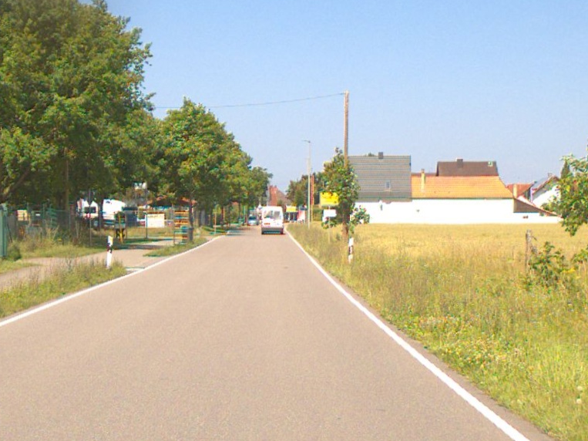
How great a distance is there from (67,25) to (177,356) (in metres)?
49.6

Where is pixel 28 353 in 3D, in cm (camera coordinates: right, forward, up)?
(-308, 1434, -147)

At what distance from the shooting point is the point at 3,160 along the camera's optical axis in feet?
196

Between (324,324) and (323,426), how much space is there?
9408mm

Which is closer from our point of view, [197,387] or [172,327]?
[197,387]

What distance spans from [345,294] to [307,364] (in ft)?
42.7

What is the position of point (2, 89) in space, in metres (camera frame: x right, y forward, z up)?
(-13.21, 56.16, 5.67)

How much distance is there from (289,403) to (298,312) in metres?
10.8

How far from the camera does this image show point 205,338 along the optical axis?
16479 mm

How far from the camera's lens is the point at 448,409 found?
10566 millimetres

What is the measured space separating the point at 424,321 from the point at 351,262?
60.6 feet

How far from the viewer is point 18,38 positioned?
55.6m

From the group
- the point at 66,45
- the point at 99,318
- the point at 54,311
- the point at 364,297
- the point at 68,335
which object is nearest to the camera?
the point at 68,335

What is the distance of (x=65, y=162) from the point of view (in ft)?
208

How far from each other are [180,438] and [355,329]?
30.8 feet

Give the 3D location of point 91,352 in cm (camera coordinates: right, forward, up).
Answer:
(-240, 1465, -148)

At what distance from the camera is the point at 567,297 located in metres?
19.4

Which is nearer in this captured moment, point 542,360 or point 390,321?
point 542,360

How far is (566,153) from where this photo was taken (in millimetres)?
20008

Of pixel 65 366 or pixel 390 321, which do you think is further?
pixel 390 321

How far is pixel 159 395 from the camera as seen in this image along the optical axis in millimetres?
10980

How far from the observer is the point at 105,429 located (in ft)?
30.2

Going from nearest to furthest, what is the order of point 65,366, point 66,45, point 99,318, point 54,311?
point 65,366 < point 99,318 < point 54,311 < point 66,45
